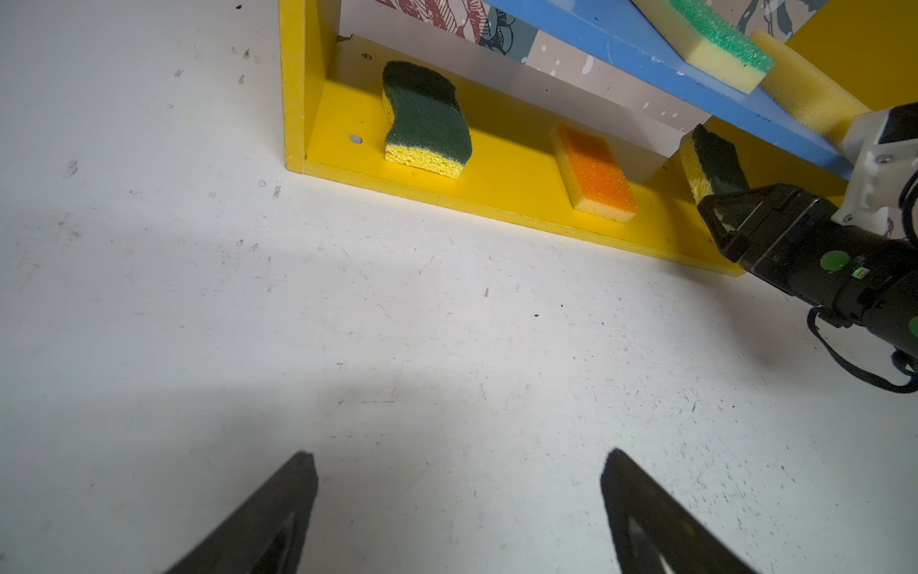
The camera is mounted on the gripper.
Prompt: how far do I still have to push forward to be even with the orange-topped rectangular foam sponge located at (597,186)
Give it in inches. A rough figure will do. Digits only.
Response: 11

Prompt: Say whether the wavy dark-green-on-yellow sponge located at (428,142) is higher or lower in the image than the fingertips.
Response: higher

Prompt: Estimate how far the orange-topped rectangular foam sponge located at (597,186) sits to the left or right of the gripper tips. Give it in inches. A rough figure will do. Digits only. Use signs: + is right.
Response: 6

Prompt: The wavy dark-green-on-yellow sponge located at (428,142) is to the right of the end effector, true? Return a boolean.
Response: false

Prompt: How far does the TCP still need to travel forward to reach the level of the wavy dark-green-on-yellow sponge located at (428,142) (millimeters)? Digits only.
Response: 210

